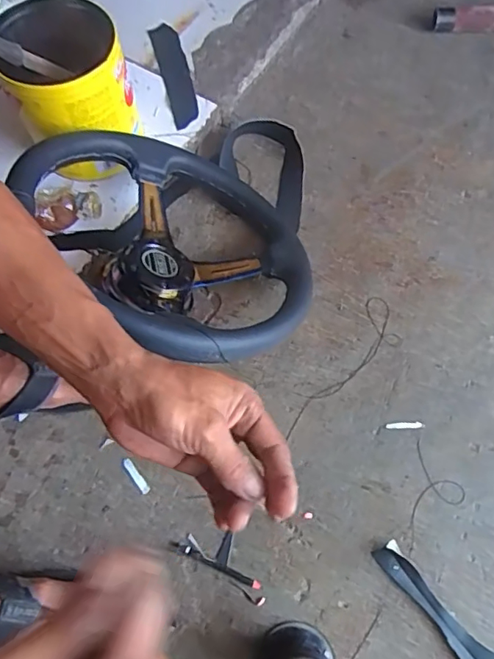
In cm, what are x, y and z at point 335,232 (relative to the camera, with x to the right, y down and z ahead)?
(12.0, -13.0, 71.7)

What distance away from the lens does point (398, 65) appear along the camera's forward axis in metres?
0.817

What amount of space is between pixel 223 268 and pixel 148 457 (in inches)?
13.12

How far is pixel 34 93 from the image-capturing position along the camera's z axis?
2.009ft

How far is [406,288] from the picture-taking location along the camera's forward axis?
2.222ft

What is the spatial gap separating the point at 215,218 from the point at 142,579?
58.0 centimetres

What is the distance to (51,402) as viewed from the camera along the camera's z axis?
1.986 ft

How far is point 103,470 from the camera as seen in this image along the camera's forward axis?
1.973 feet

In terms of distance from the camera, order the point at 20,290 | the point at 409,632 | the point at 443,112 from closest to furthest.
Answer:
1. the point at 20,290
2. the point at 409,632
3. the point at 443,112

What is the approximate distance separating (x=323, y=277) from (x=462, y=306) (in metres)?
0.180

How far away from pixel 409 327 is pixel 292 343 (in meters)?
0.147

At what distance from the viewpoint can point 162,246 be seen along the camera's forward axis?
646 mm

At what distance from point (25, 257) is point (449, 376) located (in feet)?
1.583

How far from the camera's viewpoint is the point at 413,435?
0.596 meters

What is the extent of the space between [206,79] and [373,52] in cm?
26.1

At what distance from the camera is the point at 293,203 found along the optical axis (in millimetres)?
727

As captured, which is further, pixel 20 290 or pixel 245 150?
pixel 245 150

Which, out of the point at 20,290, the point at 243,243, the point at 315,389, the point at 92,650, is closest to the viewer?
the point at 92,650

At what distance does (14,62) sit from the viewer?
2.104ft

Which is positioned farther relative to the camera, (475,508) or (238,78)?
(238,78)

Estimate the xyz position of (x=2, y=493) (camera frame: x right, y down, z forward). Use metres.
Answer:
(-0.275, 0.186, 0.597)

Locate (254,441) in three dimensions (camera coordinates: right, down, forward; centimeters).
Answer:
(0.6, 7.7, 35.9)

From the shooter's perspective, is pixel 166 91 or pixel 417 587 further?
pixel 166 91
